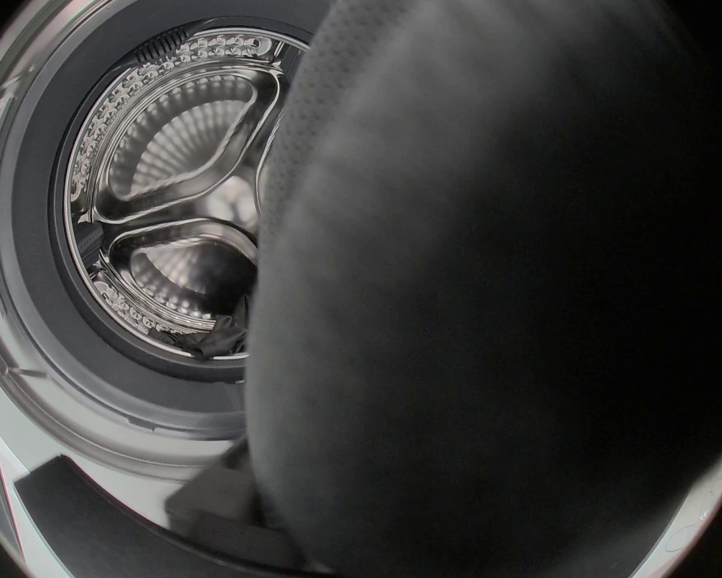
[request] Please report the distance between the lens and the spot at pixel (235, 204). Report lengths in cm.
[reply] roughly 30.6 cm
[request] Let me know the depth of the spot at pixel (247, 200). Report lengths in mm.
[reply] roughly 314 mm
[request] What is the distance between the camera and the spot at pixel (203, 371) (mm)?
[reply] roughly 156 mm
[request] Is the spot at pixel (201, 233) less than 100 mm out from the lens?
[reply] nope
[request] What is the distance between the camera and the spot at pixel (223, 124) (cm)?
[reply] roughly 25.4 cm
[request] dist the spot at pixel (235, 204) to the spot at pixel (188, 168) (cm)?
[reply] roughly 9.9 cm
